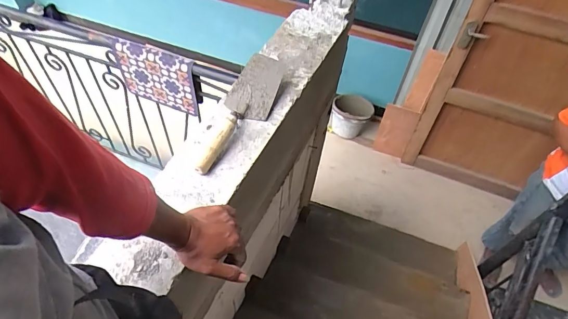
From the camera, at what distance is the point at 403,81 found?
92.98 inches

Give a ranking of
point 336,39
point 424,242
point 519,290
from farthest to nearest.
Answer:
point 424,242 > point 519,290 > point 336,39

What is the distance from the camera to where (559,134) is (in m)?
1.39

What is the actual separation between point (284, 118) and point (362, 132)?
74.23 inches

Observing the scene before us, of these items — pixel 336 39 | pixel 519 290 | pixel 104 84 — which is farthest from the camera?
pixel 104 84

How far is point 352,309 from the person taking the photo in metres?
1.54

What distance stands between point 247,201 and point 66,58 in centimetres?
143.3

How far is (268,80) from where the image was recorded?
81.3cm

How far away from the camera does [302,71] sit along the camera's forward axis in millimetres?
871

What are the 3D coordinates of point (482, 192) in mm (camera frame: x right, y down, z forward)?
(1203, 200, 2350)

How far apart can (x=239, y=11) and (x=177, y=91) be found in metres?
0.91

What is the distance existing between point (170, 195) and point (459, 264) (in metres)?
1.74

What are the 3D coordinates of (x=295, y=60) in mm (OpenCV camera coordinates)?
(25, -225, 880)

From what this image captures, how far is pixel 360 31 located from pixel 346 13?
1.18 m

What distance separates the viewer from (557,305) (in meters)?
2.11

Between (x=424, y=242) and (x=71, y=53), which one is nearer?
(x=71, y=53)

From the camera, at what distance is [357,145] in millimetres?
2597

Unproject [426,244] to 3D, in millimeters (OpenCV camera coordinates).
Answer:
(761, 455, 2074)

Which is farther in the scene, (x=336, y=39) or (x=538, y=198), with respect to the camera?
(x=538, y=198)

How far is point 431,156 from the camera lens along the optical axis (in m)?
2.42

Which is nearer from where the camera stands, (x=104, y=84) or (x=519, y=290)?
(x=519, y=290)

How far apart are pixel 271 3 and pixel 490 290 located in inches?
70.87

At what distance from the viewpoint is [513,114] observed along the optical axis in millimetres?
2052
